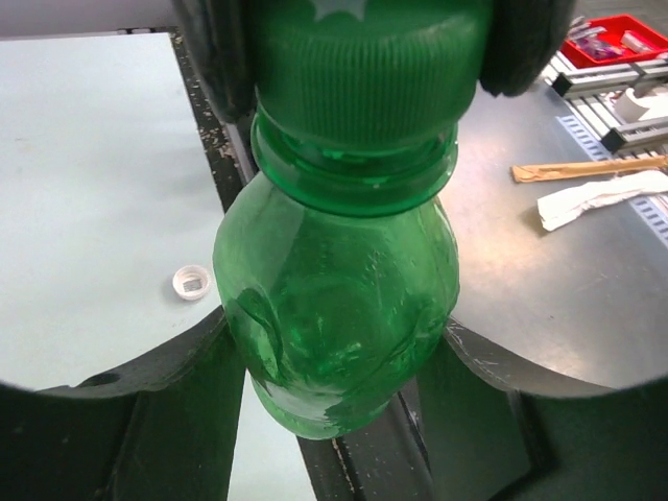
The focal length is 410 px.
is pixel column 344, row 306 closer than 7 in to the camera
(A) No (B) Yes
B
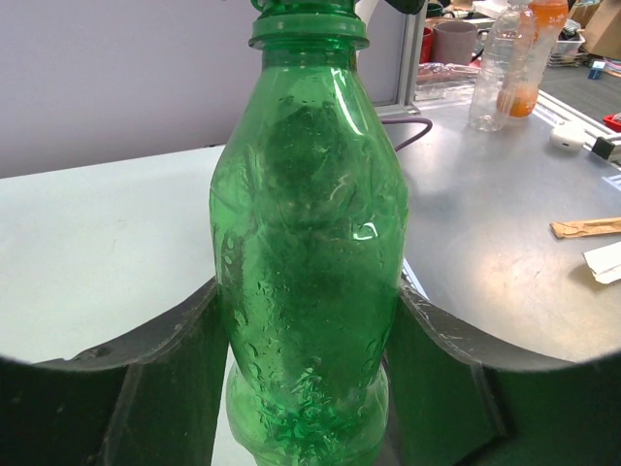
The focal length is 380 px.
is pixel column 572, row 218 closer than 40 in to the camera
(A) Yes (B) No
A
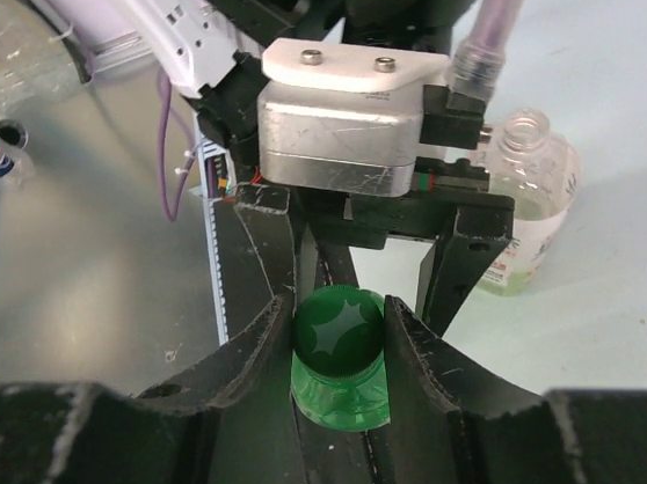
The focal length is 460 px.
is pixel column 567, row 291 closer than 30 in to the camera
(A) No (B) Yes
B
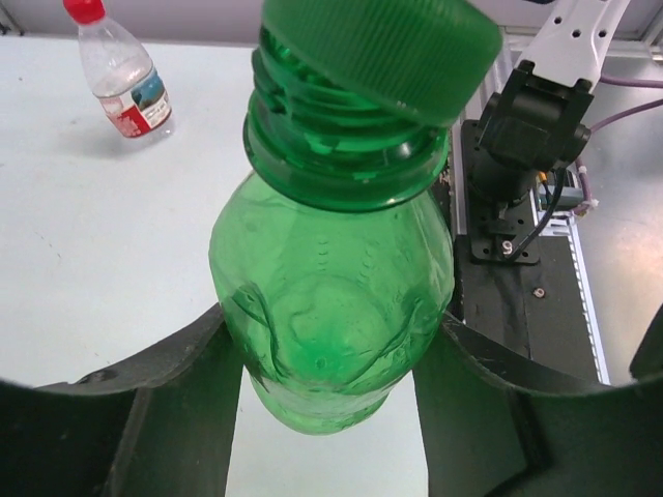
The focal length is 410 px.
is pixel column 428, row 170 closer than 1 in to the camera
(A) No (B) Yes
A
